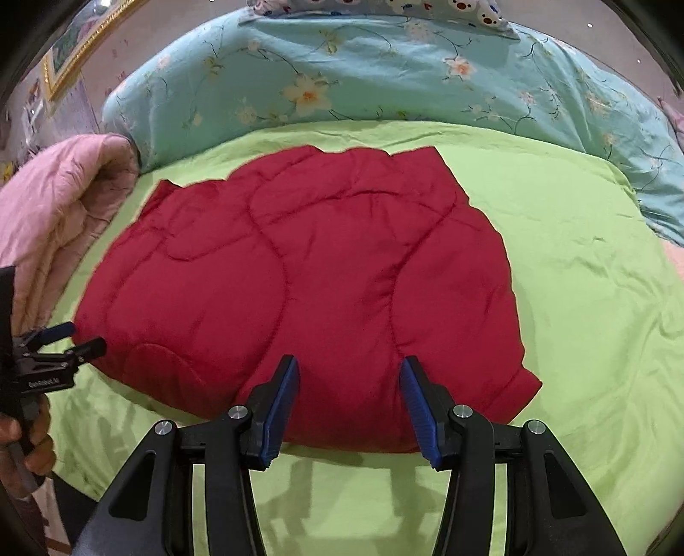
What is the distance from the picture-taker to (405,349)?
131 mm

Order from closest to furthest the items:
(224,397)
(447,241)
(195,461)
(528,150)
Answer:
(195,461), (224,397), (447,241), (528,150)

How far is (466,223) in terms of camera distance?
182 mm

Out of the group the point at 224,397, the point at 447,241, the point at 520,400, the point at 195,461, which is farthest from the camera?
the point at 447,241

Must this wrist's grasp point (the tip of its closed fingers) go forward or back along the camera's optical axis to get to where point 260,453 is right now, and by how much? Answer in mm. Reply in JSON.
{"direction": "back", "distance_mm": 68}

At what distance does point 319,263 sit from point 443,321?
0.08 metres

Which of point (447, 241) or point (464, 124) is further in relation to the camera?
point (464, 124)

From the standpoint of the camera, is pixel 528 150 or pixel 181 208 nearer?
pixel 181 208

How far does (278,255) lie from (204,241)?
0.267 feet

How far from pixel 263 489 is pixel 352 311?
148 mm

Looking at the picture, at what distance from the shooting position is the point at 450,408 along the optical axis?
7.6cm

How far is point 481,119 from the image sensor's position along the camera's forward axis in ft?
1.38

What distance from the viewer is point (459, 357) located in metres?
0.12

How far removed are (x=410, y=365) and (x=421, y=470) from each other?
0.308 ft

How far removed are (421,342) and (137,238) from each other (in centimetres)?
34.4

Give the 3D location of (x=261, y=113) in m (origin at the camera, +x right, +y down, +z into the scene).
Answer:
(-0.193, -0.405, 0.472)

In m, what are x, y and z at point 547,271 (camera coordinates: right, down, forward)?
(0.221, -0.023, 0.226)

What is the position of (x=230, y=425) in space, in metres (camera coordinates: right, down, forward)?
(-0.036, 0.041, 0.067)

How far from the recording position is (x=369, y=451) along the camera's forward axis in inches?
5.42

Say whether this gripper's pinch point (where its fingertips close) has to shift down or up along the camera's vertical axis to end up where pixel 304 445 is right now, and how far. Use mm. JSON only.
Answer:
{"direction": "down", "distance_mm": 65}

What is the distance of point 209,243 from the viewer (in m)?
0.19

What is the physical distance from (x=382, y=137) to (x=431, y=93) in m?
0.15

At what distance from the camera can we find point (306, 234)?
17.9 centimetres

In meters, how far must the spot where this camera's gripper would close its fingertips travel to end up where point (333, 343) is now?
0.01

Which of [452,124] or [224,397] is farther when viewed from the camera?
[452,124]

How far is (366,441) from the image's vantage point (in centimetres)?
12.9

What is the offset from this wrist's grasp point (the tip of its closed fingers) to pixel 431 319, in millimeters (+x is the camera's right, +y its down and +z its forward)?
(45, -22, 8)
